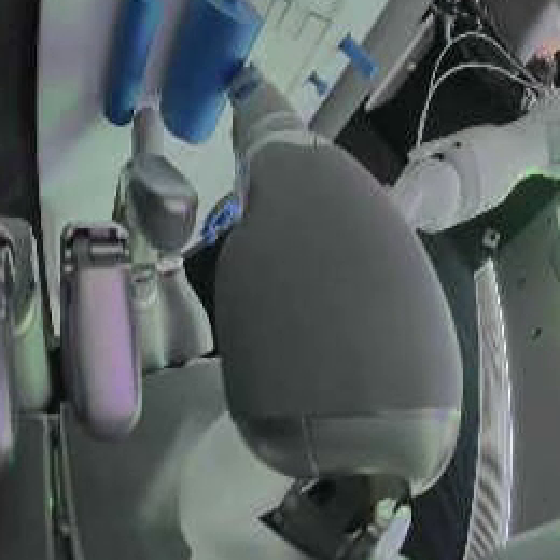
Operator: Report the depth value at the surface at [182, 3].
[A] 95 mm
[B] 305 mm
[C] 170 mm
[D] 548 mm
Robot: A
Operator: How far off is the surface at [337, 24] from whoever took this picture?
[A] 406 mm
[B] 223 mm
Robot: B
Operator: Estimate the real-world distance between the surface at [182, 3] and the surface at [113, 158].
[A] 36 mm
[B] 79 mm
Robot: B
Operator: Who's farther from the camera here, the surface at [341, 42] or the surface at [369, 136]?
[A] the surface at [369, 136]
[B] the surface at [341, 42]
Robot: A
Operator: Find the depth of the surface at [149, 91].
[A] 120 mm
[B] 85 mm
[C] 60 mm
Robot: A
Operator: The surface at [113, 158] is how far from the camera?
[A] 134 mm
[B] 269 mm
Robot: A
Operator: depth of the surface at [46, 82]
[A] 71 mm
[B] 140 mm
Robot: A
